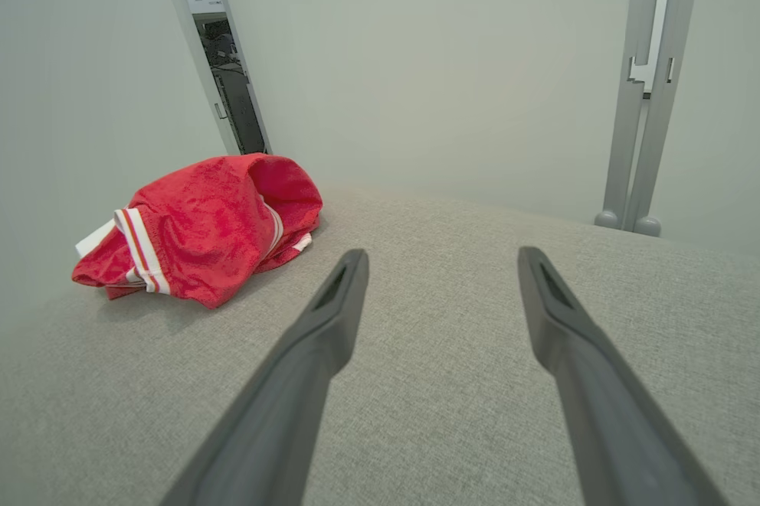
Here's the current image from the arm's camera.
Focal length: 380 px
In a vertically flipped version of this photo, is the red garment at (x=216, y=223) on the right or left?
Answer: left
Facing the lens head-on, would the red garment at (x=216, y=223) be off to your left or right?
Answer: right
